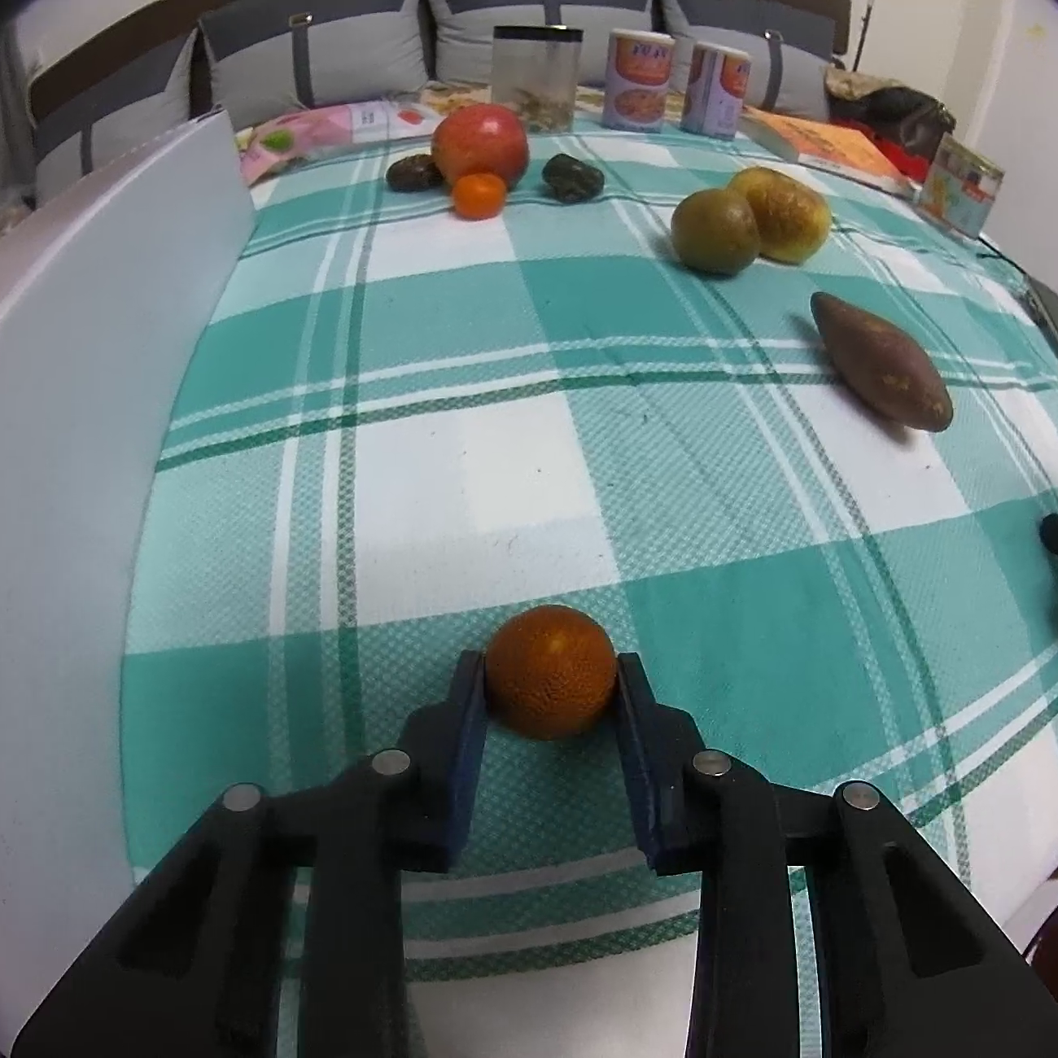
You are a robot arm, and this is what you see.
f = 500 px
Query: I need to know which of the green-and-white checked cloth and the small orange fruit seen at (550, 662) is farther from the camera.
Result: green-and-white checked cloth
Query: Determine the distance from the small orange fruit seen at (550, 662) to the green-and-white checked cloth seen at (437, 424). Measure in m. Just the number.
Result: 0.100
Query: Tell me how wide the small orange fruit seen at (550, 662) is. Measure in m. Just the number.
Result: 0.029
